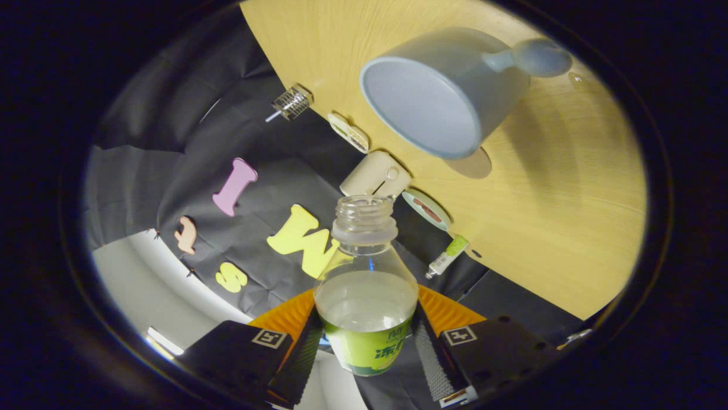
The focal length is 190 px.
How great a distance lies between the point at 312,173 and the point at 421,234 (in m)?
0.59

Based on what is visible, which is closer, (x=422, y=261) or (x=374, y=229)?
(x=374, y=229)

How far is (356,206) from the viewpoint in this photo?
3.58 inches

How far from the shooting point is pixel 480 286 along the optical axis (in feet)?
2.82

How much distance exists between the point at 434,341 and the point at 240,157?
952mm

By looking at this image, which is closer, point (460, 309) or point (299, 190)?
point (460, 309)

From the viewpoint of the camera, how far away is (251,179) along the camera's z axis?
2.459 ft

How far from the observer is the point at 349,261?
93 mm

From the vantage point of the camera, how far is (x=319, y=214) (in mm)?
810

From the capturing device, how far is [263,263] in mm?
808

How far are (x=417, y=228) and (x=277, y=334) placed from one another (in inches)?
33.43

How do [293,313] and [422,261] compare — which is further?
[422,261]

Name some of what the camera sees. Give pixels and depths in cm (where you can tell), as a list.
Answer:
- bottle (367, 287): 8.7 cm
- grey-blue cup (445, 92)
- wooden worktop (550, 228)
- coaster (473, 166)

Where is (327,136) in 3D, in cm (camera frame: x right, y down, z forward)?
(-15.2, -32.5, 73.1)

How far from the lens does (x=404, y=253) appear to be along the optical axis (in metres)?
0.88

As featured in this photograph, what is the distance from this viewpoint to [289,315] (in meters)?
0.09

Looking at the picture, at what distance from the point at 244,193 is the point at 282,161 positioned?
0.26 metres

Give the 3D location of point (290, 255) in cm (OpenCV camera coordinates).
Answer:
(-34.1, 26.6, 81.1)
